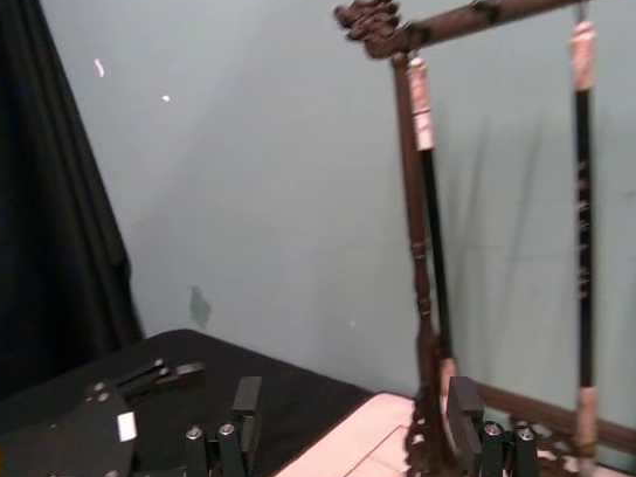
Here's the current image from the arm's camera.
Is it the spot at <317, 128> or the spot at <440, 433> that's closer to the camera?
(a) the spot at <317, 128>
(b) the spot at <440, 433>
b
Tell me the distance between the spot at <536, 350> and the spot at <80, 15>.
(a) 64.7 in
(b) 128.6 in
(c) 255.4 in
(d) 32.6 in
d
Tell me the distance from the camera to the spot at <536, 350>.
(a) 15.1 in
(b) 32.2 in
a
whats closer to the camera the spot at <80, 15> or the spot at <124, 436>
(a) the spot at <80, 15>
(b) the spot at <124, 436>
b
